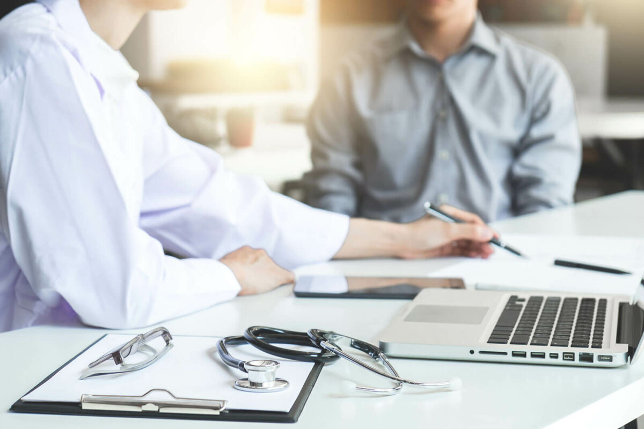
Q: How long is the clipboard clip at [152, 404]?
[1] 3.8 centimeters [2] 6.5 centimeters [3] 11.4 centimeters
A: [3] 11.4 centimeters
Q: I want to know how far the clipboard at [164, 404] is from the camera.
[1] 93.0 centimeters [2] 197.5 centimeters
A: [1] 93.0 centimeters
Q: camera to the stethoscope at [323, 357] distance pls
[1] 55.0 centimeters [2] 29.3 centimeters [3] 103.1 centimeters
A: [3] 103.1 centimeters
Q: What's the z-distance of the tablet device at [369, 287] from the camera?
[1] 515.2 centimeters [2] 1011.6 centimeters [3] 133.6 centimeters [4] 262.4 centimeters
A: [3] 133.6 centimeters
